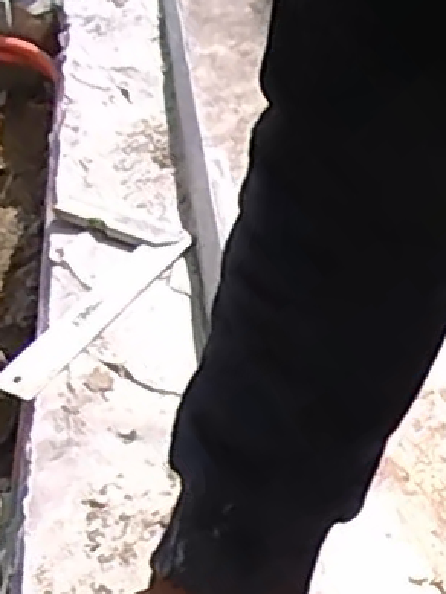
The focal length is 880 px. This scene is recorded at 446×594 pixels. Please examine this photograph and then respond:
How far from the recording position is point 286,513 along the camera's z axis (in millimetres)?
293

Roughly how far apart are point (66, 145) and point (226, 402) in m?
0.808

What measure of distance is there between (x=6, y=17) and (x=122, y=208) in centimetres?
66.7

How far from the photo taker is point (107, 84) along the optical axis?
3.935 feet

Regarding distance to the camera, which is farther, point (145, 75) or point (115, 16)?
point (115, 16)

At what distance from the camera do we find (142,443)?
67.5 cm

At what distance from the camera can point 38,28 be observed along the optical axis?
4.820 feet

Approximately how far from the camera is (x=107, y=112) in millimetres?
1146

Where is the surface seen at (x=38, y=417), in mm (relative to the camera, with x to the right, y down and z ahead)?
(-144, 96, 699)

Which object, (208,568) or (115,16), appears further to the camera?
(115,16)

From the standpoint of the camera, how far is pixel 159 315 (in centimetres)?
80.3

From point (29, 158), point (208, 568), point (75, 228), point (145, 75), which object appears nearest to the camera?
point (208, 568)

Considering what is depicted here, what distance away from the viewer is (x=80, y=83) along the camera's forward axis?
1.211 m

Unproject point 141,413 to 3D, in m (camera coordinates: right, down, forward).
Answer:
(-0.065, 0.093, 0.700)

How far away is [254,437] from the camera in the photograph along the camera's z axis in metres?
0.297

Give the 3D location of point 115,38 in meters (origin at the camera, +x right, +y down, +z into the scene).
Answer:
(-0.154, -0.373, 1.323)

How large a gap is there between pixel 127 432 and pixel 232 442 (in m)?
0.399

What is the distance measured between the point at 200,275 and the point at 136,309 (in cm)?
7.3

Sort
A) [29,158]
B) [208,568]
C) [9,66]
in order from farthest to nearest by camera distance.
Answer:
[9,66] → [29,158] → [208,568]

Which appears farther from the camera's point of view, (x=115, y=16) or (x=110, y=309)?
(x=115, y=16)

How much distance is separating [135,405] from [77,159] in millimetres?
421

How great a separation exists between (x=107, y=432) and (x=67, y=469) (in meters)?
0.045

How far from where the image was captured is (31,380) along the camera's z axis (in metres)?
0.725
